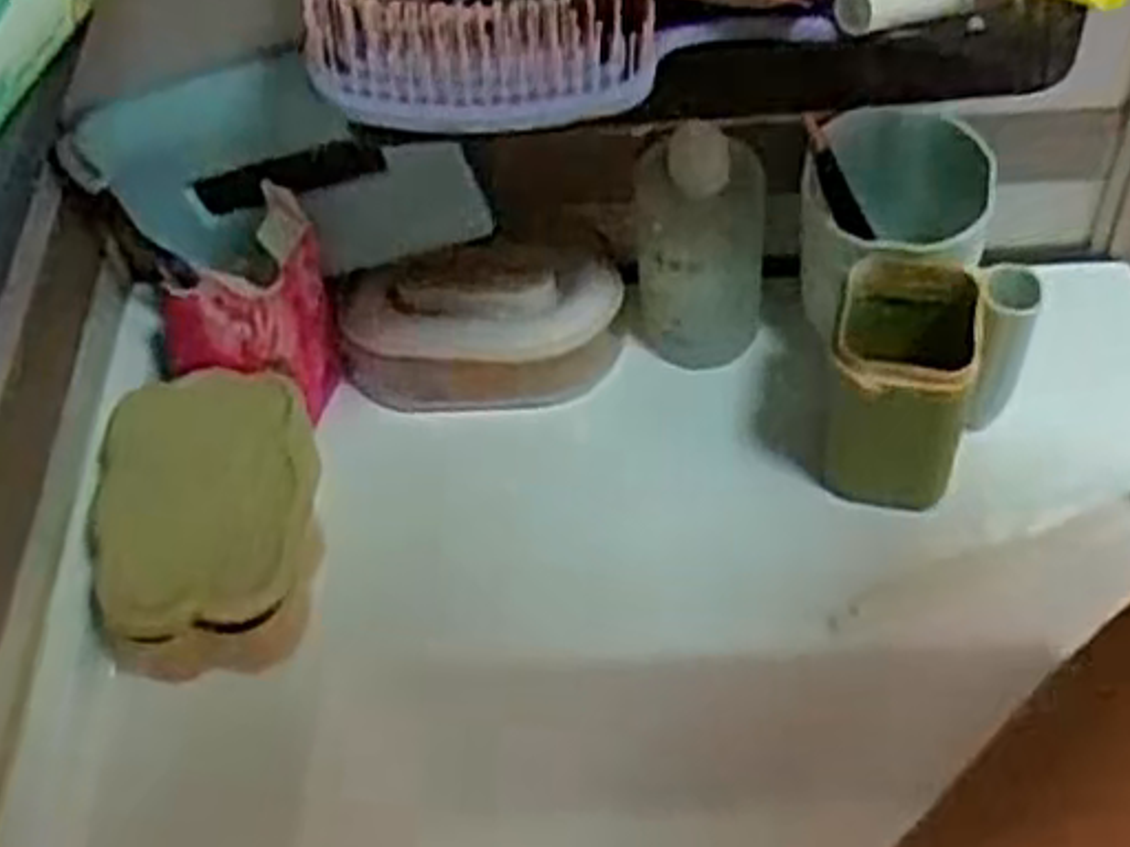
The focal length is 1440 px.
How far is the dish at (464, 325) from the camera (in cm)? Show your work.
Edges: (338, 333), (622, 320)
True size ≈ 13.5 cm
Size in pixels = √((622 - 338)² + (333 - 320)²) = 284 px
Distance from the camera = focal length · true size / size in pixels = 1440 · 13.5 / 284 = 68.5 cm
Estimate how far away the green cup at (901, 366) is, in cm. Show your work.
Edges: (920, 257), (879, 508)
True size ≈ 10.9 cm
Size in pixels = √((920 - 879)² + (508 - 257)²) = 254 px
Distance from the camera = focal length · true size / size in pixels = 1440 · 10.9 / 254 = 61.8 cm
